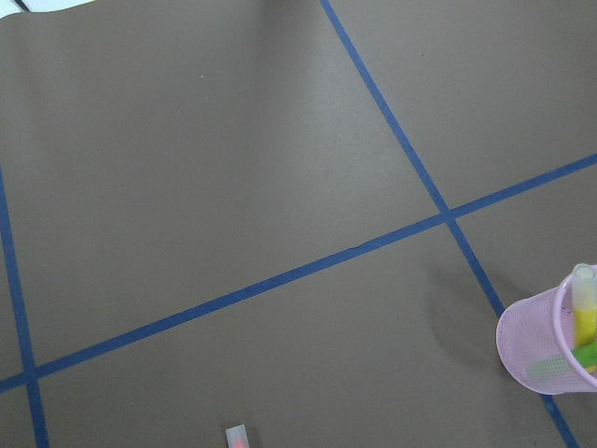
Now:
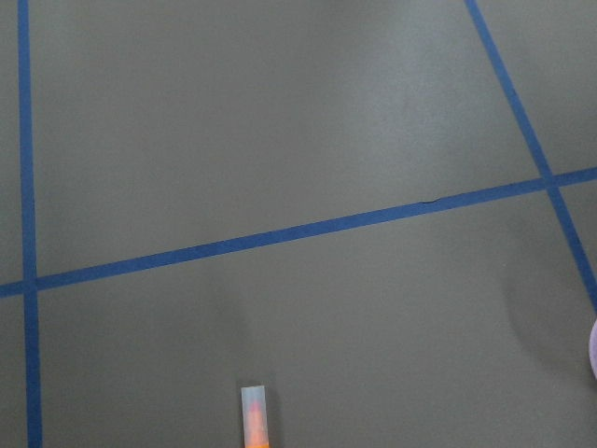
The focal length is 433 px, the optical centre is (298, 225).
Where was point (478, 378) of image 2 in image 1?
[415, 384]
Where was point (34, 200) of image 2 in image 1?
[22, 299]
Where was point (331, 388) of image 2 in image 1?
[300, 415]
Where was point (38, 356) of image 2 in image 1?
[47, 435]
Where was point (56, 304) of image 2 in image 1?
[56, 387]
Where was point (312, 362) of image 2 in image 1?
[282, 396]
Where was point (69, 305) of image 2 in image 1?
[68, 386]
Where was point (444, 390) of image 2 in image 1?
[390, 399]
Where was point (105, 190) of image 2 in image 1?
[85, 281]
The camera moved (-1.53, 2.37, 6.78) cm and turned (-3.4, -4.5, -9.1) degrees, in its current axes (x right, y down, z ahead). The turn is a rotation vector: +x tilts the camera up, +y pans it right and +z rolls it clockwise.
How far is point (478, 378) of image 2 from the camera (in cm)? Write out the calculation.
Match in image 1: (415, 384)
Lens distortion: small
With the camera's turn undone = (415, 384) rotated by (3.4, 4.5, 9.1) degrees = (424, 378)
Shift in x = 424 − 478 = -54 px
Pixels from centre = 424 − 298 = 126 px
Depth = (focal length × move right − pixels from centre × move ahead) / shift = (433 × (-1.53) − 126 × 6.78) / (-54) = (-662.49 − 854.28) / (-54) = -1516.77 / (-54) = 28.1 cm
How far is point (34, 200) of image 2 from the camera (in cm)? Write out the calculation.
Match in image 1: (22, 299)
Lens distortion: small
With the camera's turn undone = (22, 299) rotated by (3.4, 4.5, 9.1) degrees = (63, 231)
Shift in y = 231 − 200 = 31 px
Pixels from centre = 231 − 225 = 6 px
Depth = (focal length × move down − pixels from centre × move ahead) / shift = (433 × 2.37 − 6 × 6.78) / 31 = (1026.21 − 40.68) / 31 = 985.53 / 31 = 31.8 cm
